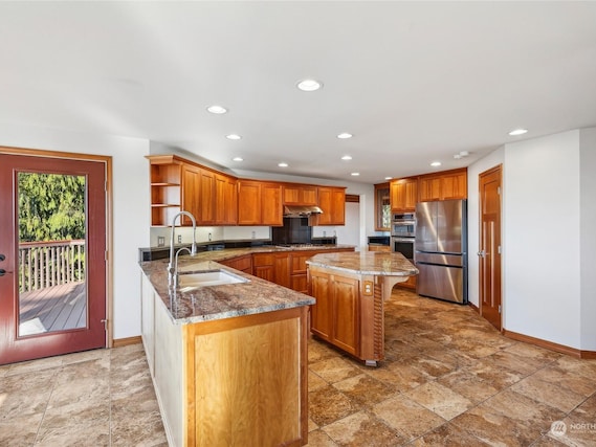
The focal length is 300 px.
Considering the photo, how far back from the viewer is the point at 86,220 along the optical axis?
10.3ft

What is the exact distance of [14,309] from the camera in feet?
9.42

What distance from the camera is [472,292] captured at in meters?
4.83

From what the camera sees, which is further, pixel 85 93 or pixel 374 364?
pixel 374 364

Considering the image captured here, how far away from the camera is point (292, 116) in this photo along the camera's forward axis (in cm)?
269

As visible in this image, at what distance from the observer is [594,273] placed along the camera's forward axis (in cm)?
307

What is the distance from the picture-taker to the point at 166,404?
6.29 feet

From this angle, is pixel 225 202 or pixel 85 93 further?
pixel 225 202

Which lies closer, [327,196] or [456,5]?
[456,5]

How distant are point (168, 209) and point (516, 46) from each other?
339cm

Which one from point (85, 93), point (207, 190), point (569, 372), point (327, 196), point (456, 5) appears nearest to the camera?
point (456, 5)

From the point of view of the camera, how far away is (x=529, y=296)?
137 inches

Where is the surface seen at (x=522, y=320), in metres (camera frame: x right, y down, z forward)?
(2.60, 1.13, 3.54)

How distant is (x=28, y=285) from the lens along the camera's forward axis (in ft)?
9.61

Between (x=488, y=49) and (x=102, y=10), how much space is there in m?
1.93

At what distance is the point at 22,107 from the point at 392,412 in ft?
12.2

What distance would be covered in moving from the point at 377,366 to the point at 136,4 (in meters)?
3.12

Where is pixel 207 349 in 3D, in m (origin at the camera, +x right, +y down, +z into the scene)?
(-0.45, 0.63, 1.50)

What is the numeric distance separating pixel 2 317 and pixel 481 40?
4.38 metres

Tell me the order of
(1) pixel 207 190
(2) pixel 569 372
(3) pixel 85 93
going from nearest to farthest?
(3) pixel 85 93 → (2) pixel 569 372 → (1) pixel 207 190

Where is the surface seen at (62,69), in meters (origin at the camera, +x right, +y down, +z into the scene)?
(-1.44, -0.94, 1.82)

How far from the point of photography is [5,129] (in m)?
2.82

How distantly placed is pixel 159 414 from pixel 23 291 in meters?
1.98
